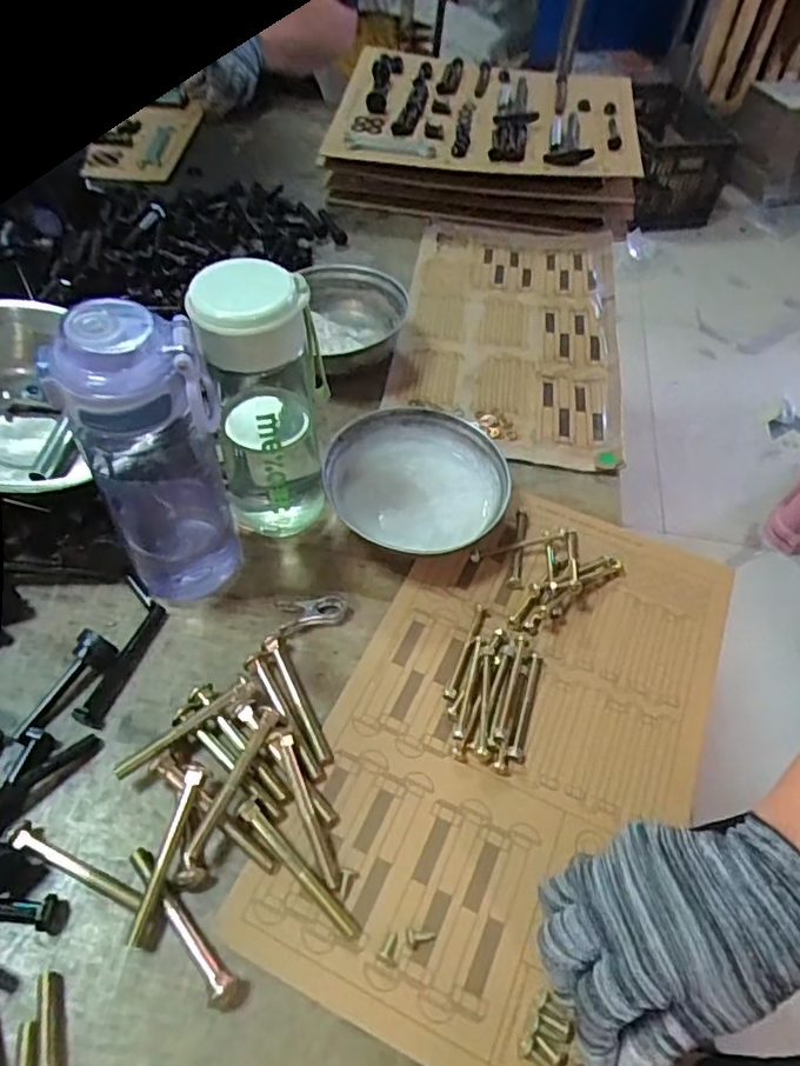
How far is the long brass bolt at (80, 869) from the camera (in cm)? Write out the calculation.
Edges: (12, 831), (141, 901)
Real size ≈ 8.3 cm
Size in pixels = √((141 − 12)² + (901 − 831)²) = 147 px
Focal length ≈ 670 px
Depth = focal length × real size / size in pixels = 670 × 8.3 / 147 = 37.8 cm
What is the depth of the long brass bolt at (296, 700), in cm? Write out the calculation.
Edges: (271, 635), (330, 765)
Real size ≈ 9.5 cm
Size in pixels = √((330 − 271)² + (765 − 635)²) = 143 px
Depth = focal length × real size / size in pixels = 670 × 9.5 / 143 = 44.5 cm
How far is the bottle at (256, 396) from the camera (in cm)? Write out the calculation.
Edges: (238, 257), (293, 537)
Real size ≈ 19.8 cm
Size in pixels = √((293 − 238)² + (537 − 257)²) = 285 px
Depth = focal length × real size / size in pixels = 670 × 19.8 / 285 = 46.5 cm
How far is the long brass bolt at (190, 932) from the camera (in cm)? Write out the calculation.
Edges: (129, 857), (236, 1007)
Real size ≈ 10.1 cm
Size in pixels = √((236 − 129)² + (1007 − 857)²) = 184 px
Depth = focal length × real size / size in pixels = 670 × 10.1 / 184 = 36.8 cm
